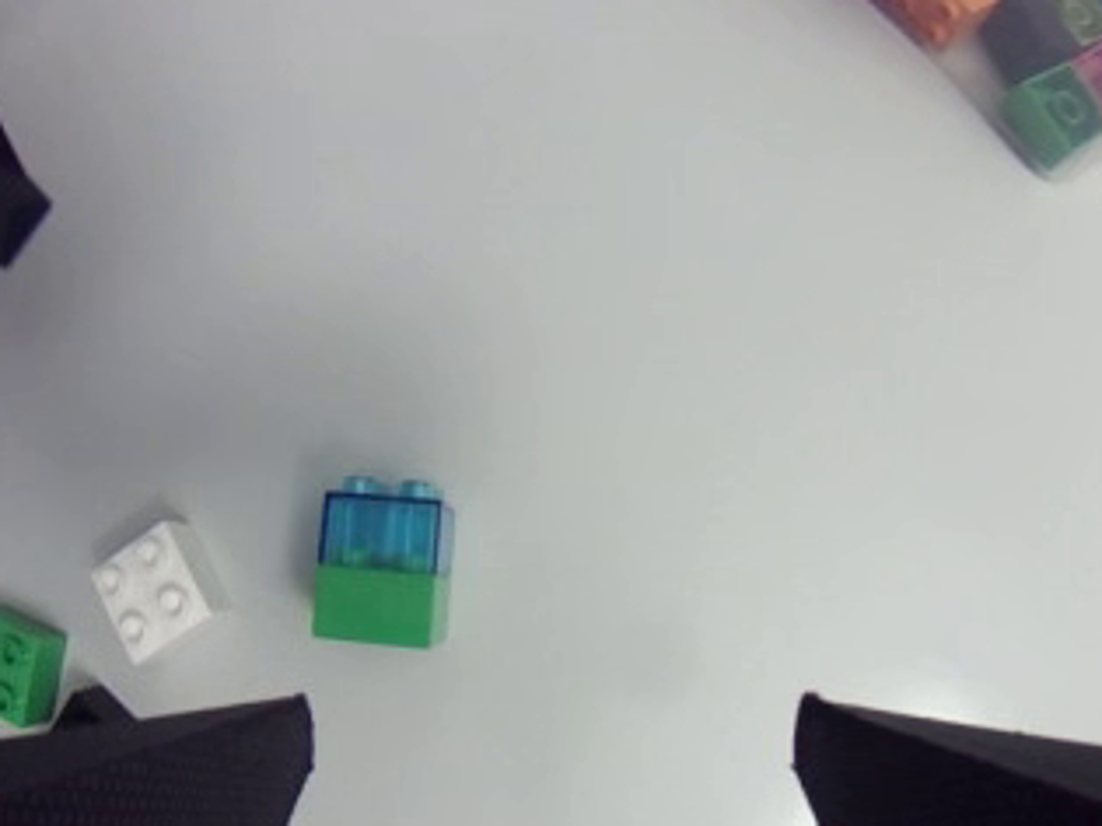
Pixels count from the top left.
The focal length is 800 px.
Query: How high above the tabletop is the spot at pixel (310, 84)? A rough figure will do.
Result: 0 cm
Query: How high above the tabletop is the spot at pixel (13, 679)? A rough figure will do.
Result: 2 cm
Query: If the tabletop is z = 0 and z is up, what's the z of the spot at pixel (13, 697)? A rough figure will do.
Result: 2 cm
